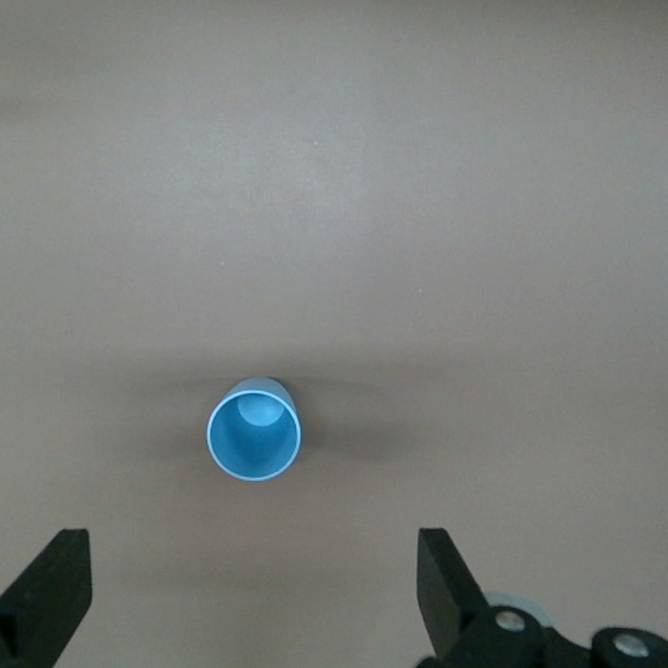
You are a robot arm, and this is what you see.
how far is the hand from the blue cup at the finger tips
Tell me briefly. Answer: 39.8 cm in a straight line.
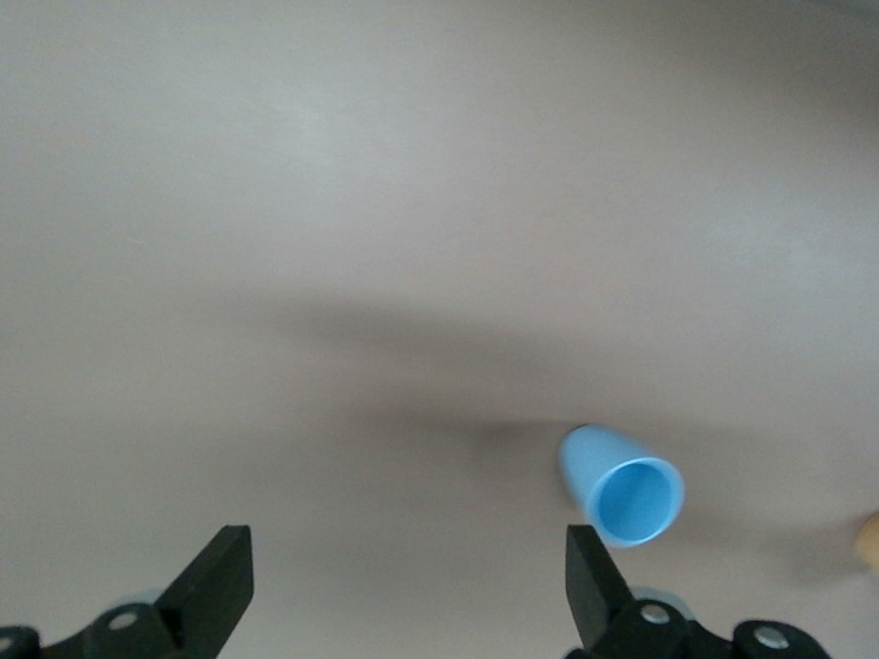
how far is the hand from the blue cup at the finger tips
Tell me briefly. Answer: 37.1 cm in a straight line.
